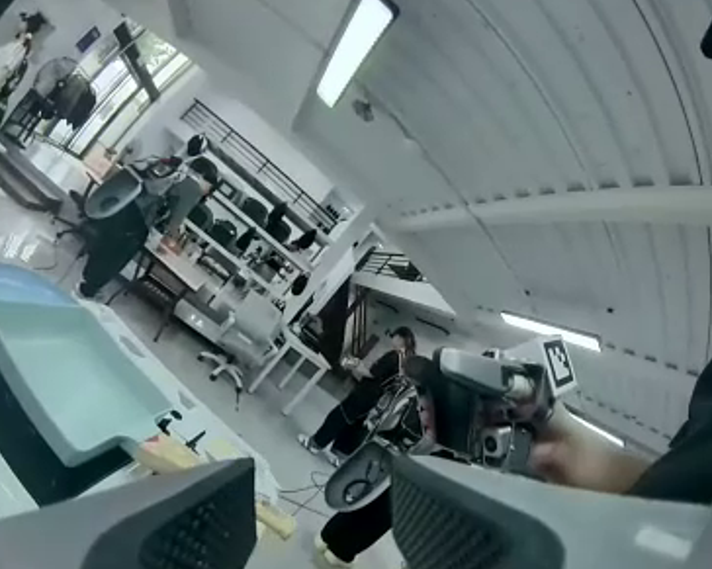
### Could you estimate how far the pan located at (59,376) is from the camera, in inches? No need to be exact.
around 8 in

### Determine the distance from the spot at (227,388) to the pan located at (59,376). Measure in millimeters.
around 2667 mm

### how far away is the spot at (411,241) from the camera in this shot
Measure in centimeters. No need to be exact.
around 422 cm

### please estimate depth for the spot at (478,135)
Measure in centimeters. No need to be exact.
around 211 cm

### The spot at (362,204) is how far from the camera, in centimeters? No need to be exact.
around 391 cm

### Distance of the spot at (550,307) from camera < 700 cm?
yes

